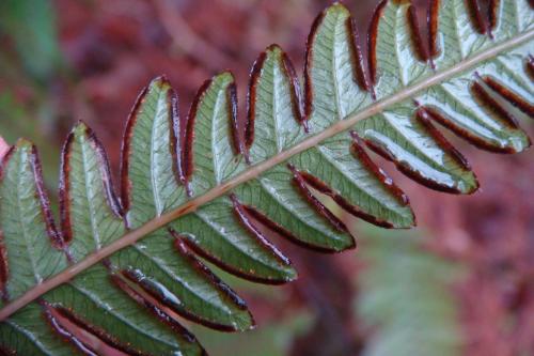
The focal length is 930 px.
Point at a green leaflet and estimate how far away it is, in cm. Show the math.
Position in the image: (157, 200)
Edge pixels: (138, 99), (195, 320)
Span in the image = √((195 - 138)² + (320 - 99)²) = 228 px
Actual span ≈ 3.2 cm
Distance from the camera = focal length × actual span / span in the image = 930 × 3.2 / 228 = 13.1 cm
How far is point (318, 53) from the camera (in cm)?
13.2
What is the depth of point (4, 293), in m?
0.129
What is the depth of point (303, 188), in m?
0.130
